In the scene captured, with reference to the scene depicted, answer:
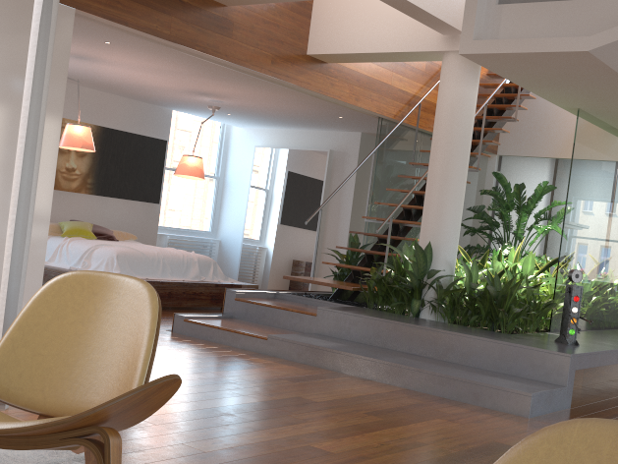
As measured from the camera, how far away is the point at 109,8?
620cm

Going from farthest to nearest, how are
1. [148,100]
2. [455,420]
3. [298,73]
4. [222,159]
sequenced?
[222,159] > [148,100] > [298,73] > [455,420]

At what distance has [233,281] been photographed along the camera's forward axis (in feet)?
32.3

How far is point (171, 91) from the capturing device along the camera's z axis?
9.98m

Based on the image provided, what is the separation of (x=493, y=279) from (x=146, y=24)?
3.37 metres

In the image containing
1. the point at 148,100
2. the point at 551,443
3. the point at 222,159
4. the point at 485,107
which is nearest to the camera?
the point at 551,443

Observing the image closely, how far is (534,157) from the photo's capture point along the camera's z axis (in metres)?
11.3

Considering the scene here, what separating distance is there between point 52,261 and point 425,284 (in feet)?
13.5

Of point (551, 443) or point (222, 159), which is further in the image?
point (222, 159)

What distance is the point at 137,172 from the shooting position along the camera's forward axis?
11.3 metres

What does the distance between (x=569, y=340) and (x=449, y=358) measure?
934mm

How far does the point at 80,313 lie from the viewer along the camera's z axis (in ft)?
9.50

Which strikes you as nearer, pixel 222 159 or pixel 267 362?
pixel 267 362

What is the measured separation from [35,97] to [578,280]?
13.9 ft

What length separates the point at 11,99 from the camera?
5642 mm

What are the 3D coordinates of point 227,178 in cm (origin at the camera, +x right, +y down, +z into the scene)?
(-121, -79, 1288)

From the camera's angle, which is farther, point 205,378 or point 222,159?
point 222,159

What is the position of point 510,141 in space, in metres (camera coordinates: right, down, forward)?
(2.63, -1.18, 11.41)

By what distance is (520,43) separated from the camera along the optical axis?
18.4 ft

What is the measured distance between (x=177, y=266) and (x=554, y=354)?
459cm

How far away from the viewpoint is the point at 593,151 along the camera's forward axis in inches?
303

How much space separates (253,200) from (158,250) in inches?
131

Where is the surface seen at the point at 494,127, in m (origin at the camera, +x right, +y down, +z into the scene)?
(2.12, -1.19, 9.99)
